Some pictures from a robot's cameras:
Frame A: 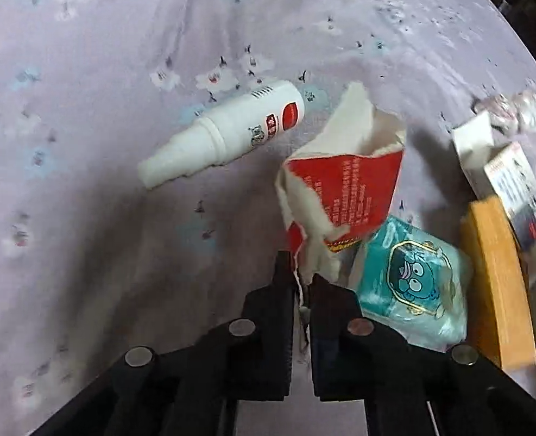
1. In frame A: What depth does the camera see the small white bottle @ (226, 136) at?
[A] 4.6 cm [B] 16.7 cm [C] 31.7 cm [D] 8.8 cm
B
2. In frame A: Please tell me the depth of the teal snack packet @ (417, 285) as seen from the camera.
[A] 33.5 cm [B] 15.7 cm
B
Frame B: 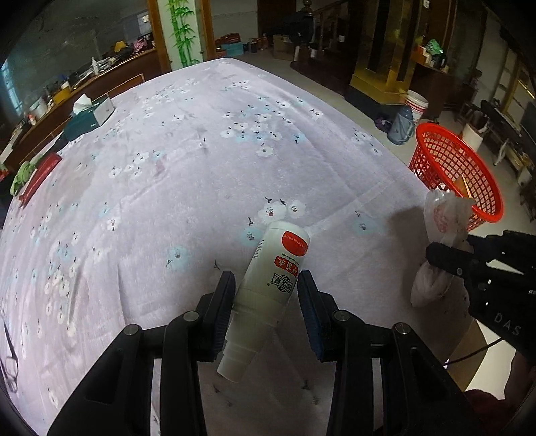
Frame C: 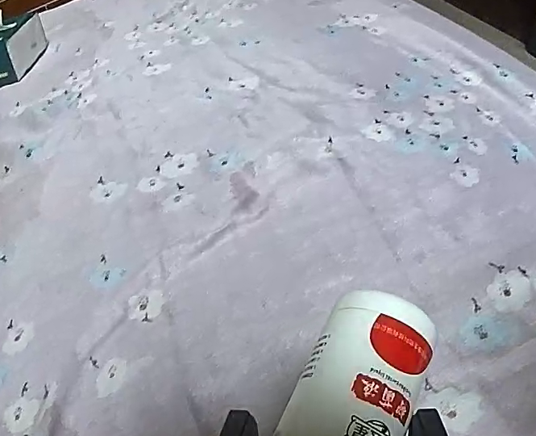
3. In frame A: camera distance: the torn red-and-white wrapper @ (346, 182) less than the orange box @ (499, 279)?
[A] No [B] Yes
B
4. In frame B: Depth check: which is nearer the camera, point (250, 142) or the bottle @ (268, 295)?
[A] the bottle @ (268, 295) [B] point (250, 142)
A
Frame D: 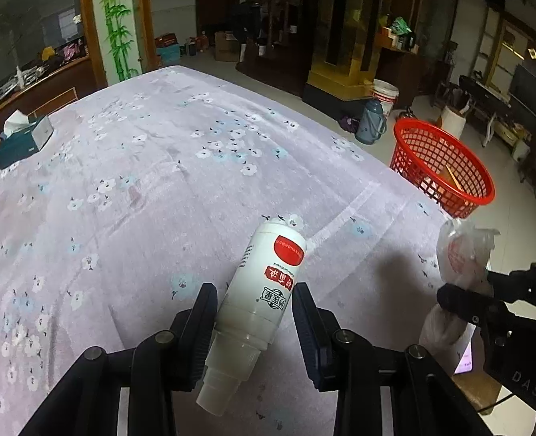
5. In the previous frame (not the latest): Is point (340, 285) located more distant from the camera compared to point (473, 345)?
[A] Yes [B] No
A
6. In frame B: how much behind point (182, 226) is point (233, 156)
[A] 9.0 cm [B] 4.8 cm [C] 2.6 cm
B
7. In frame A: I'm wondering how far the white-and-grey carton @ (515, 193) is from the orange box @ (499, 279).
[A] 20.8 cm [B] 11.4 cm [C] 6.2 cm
C
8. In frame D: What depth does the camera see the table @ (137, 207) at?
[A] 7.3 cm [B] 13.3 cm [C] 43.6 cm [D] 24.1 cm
D
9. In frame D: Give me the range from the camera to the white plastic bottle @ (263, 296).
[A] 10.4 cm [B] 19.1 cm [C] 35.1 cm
A
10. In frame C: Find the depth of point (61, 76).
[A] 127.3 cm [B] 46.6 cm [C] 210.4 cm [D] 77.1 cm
B
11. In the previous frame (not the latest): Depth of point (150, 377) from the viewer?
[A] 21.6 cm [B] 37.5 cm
A
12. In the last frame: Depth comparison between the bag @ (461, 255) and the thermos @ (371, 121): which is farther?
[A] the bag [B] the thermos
B
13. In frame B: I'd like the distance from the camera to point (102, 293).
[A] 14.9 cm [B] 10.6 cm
A
